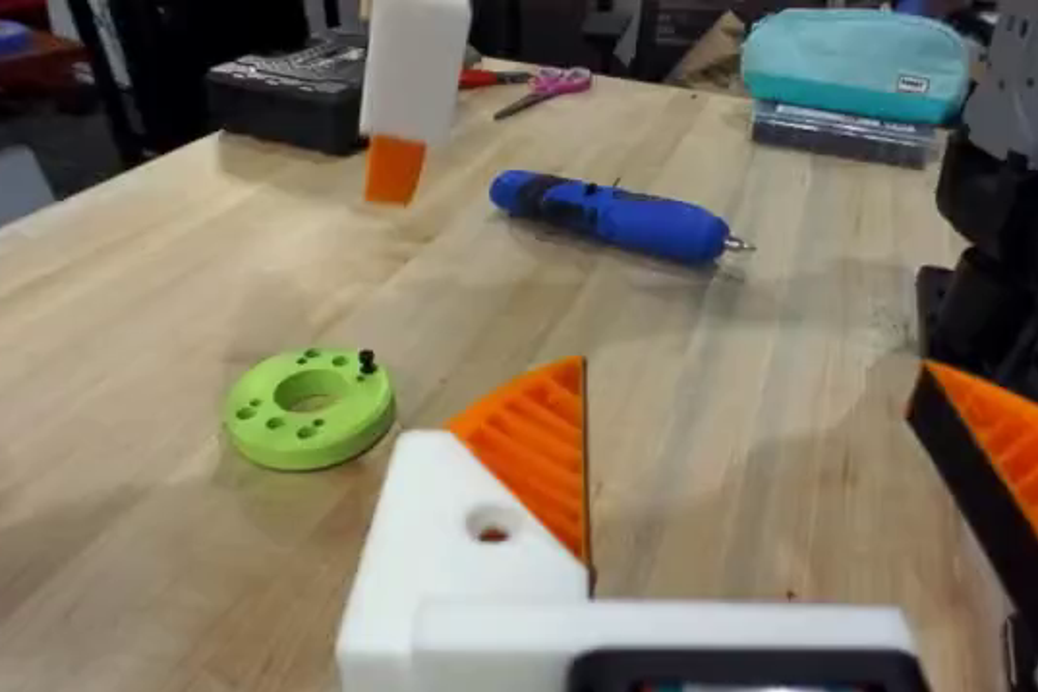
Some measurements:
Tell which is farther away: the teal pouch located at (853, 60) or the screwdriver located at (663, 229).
Farther: the teal pouch

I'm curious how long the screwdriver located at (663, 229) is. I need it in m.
My estimate is 0.227 metres.

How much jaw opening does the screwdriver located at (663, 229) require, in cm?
About 4.3 centimetres, judging by the image.

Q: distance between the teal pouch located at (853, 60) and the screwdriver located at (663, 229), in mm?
361 millimetres or so.

